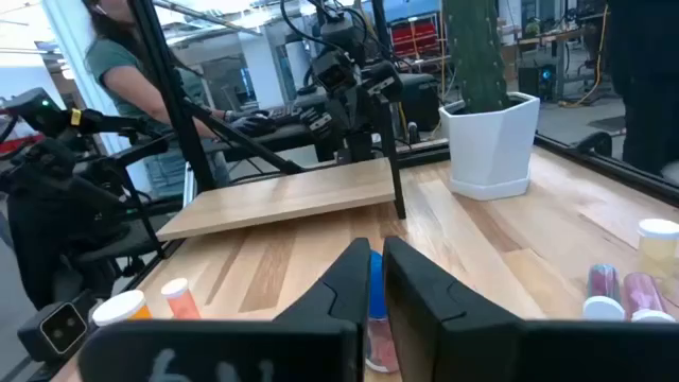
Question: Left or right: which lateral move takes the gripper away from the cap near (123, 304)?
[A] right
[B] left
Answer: A

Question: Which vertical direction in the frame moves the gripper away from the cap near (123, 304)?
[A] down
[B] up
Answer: B

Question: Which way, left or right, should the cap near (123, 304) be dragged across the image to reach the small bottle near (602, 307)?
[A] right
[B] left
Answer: A

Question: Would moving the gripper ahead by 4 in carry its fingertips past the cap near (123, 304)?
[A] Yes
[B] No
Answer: B

